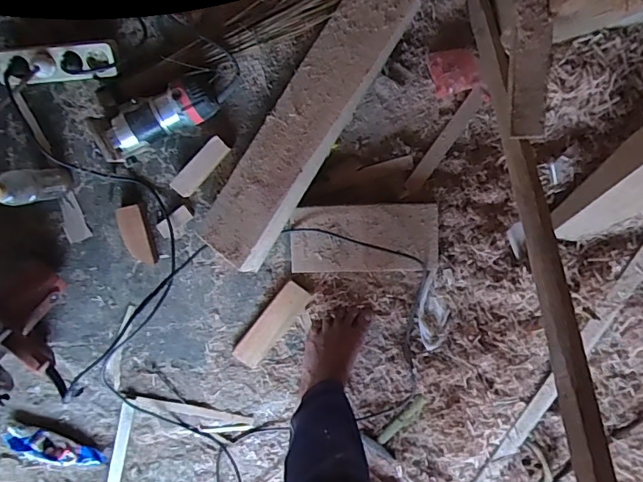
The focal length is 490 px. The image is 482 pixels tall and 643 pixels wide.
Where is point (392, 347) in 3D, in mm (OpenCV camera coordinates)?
(139, 212, 970)

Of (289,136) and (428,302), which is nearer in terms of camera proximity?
(289,136)

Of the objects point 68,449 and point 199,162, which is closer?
point 199,162

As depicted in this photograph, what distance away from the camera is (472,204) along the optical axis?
2.889 ft

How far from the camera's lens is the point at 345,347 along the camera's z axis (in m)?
0.95

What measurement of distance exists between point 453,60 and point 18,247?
0.86 meters

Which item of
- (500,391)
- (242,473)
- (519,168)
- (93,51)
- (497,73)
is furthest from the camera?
(242,473)

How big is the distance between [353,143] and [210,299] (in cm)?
40.4

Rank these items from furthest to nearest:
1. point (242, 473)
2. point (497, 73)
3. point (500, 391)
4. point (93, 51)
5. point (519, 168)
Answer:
point (242, 473), point (500, 391), point (93, 51), point (497, 73), point (519, 168)

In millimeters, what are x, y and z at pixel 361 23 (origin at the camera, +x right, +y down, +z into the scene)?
(64, -353, 795)

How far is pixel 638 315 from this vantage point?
0.82 meters

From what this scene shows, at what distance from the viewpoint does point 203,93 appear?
79.5 centimetres

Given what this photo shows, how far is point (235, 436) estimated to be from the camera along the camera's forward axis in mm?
1001

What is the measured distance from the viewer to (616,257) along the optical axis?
825mm

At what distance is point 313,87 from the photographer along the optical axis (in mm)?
815

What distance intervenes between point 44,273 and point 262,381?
1.553 feet

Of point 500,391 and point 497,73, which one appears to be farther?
point 500,391

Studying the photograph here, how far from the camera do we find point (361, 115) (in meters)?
0.89

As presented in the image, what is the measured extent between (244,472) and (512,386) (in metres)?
0.56

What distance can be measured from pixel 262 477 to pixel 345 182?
642 mm

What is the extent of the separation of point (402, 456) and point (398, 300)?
33.2 centimetres

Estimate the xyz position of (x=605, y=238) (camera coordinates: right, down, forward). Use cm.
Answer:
(47.8, -0.4, 83.1)

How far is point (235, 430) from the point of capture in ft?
3.28
